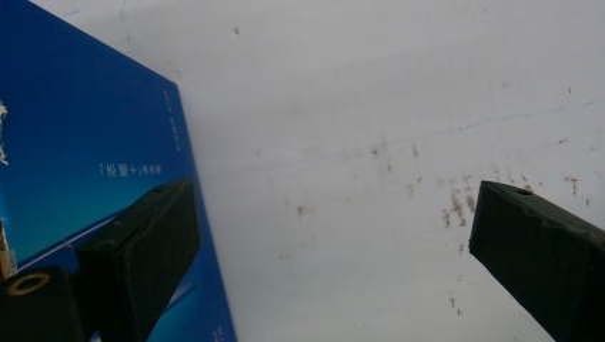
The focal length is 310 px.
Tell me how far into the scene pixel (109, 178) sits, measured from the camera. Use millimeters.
150 millimeters
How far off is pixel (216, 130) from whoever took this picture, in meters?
0.258 meters
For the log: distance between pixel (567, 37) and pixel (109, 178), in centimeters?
32.6 centimeters
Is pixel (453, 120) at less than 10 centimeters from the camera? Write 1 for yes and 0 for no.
0
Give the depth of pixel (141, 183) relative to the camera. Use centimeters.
17.7 centimeters
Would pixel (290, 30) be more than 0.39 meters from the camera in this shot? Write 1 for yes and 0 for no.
0
